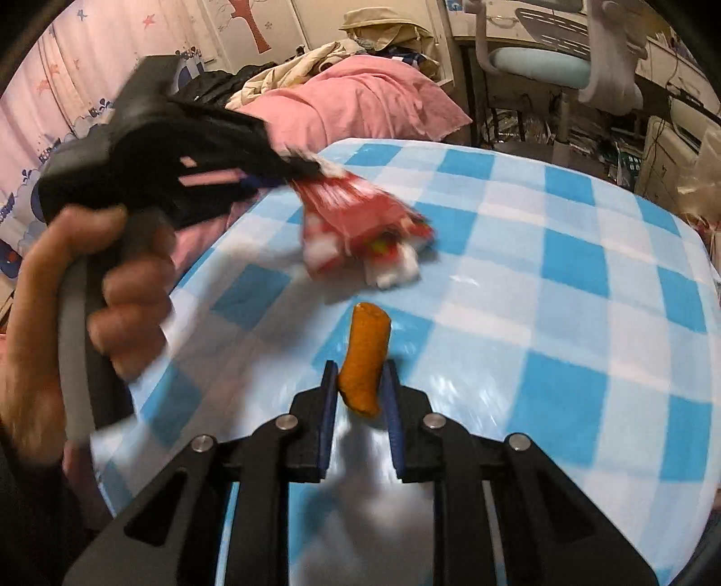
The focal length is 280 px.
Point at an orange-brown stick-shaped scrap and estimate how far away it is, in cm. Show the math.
Position in the image: (359, 377)
Edges: (356, 412), (371, 304)
Span in pixels = √((371 − 356)² + (412 − 304)²) = 109 px
Physical span ≈ 4.8 cm
Distance = focal length × physical span ÷ span in pixels = 280 × 4.8 ÷ 109 = 12.3 cm
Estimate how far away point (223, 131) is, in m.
0.110
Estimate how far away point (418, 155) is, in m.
0.292
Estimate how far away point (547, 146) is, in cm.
72.0
